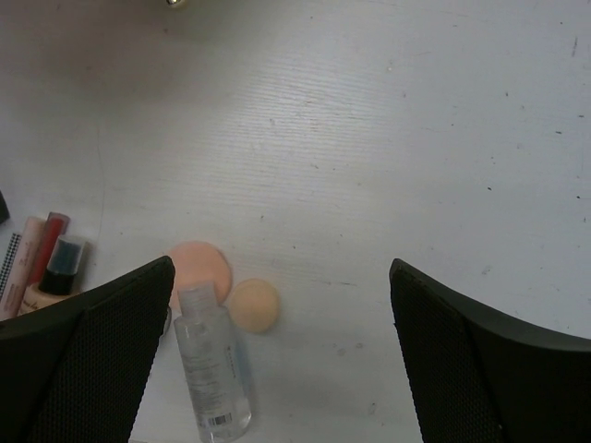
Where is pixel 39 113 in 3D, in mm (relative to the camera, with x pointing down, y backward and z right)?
(-94, -294, -211)

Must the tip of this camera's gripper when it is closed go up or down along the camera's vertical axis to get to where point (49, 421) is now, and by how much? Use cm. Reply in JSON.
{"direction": "down", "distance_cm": 2.5}

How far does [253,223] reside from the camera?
11.57 inches

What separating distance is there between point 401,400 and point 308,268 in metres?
0.133

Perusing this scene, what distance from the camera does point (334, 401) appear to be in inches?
11.65

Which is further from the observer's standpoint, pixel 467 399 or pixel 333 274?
pixel 333 274

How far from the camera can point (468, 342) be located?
0.081 meters

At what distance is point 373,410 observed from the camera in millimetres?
295

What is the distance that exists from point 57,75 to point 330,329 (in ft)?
1.002

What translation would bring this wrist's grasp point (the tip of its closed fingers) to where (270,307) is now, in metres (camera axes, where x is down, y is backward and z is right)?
(0.040, -0.102, -0.011)

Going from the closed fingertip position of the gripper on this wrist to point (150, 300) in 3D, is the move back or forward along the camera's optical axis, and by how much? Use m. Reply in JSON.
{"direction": "back", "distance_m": 0.023}

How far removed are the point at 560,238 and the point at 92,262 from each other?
15.08 inches

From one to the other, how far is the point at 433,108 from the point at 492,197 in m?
0.086

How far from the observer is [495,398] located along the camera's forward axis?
7.1cm

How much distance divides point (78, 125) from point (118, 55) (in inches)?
2.57

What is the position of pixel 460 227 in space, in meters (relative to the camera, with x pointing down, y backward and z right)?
(0.000, -0.291, 0.133)

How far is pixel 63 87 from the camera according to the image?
293 mm

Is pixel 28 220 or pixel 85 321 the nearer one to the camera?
pixel 85 321

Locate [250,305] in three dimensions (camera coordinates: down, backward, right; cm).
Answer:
(5.3, -24.7, -3.1)

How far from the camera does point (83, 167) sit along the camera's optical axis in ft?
0.968

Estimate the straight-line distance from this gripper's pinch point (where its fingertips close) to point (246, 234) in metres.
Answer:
0.149

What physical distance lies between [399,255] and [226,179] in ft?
0.500

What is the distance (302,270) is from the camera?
29.4 centimetres

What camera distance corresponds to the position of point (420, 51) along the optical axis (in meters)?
0.288

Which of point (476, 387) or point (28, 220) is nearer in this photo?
point (476, 387)
